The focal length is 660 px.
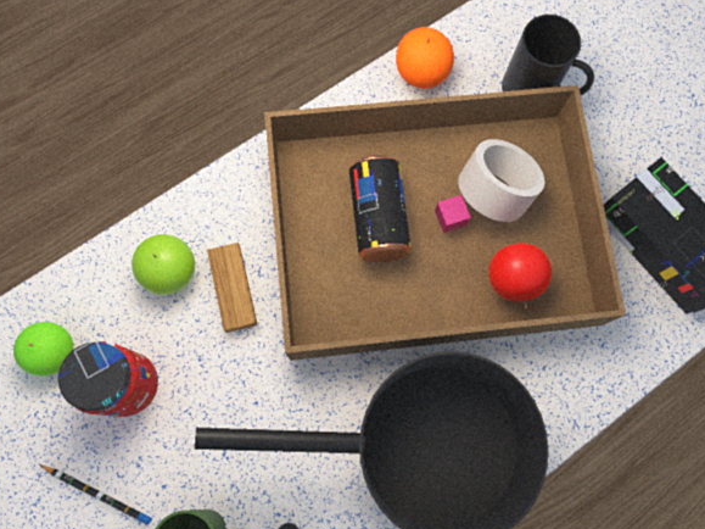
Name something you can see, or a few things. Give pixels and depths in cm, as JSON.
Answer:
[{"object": "can", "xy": [379, 209], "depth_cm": 79.9}, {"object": "box", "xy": [677, 238], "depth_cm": 80.2}]

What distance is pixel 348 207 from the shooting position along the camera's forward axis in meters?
0.869

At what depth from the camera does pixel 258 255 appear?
0.854 m

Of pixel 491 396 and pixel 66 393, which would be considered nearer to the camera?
pixel 66 393

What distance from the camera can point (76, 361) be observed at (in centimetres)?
70.6

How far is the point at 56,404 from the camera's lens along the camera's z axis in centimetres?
80.5

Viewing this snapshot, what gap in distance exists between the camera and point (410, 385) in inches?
31.85

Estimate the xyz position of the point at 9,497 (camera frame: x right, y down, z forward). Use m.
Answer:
(-0.399, 0.272, 0.778)

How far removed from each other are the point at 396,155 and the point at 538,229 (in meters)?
0.214

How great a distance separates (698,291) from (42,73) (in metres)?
1.844

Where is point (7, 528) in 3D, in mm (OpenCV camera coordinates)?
(-397, 304, 769)

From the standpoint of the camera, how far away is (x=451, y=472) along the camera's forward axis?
2.569ft

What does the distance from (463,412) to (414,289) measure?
16.5 cm

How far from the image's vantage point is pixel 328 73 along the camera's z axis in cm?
195.1

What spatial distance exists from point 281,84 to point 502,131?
3.840 ft

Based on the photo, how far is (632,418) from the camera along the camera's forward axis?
67.02 inches

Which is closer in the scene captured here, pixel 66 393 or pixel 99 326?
pixel 66 393
